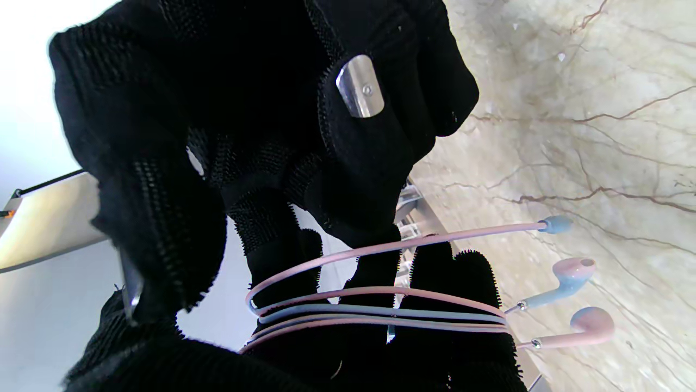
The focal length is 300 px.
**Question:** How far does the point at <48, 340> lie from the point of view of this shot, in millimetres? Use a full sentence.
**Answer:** The distance from the camera to the point at <48, 340> is 603 mm.

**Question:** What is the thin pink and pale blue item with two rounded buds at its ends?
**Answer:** a pair of wired earphones

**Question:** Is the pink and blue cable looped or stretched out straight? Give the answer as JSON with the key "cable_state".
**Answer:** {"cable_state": "looped"}

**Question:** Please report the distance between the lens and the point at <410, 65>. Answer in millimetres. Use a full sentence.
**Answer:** From where the picture was taken, the point at <410, 65> is about 80 mm away.

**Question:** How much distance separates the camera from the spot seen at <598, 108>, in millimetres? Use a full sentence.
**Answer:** The z-distance from the camera to the spot seen at <598, 108> is 183 mm.

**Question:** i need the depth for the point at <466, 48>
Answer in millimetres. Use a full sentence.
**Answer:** In this image, the depth of the point at <466, 48> is roughly 294 mm.

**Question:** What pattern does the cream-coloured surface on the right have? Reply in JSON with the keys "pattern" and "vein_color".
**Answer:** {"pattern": "marbled veins", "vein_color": "reddish brown"}

